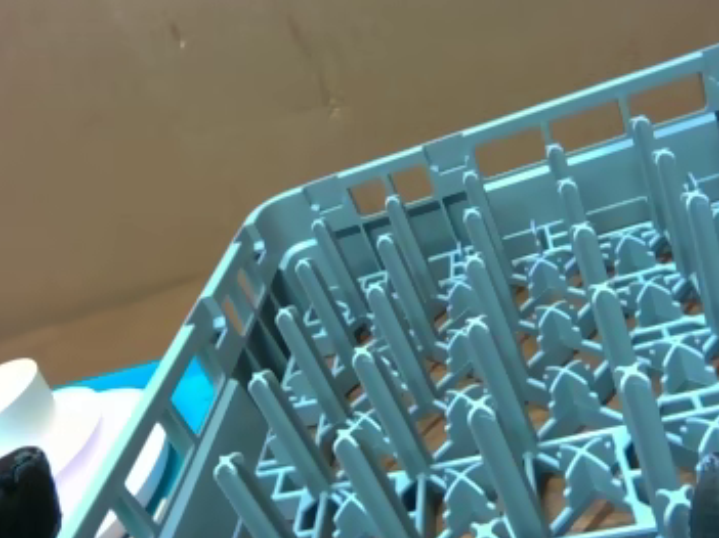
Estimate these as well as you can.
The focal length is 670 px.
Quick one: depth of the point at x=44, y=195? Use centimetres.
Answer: 69.1 cm
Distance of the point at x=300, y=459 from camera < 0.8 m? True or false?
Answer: true
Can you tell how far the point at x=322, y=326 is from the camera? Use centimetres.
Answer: 47.2 cm
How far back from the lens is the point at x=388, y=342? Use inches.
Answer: 14.0 in
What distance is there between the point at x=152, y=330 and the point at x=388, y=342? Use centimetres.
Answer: 36.1 cm
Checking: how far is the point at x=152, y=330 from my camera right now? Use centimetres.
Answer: 64.6 cm
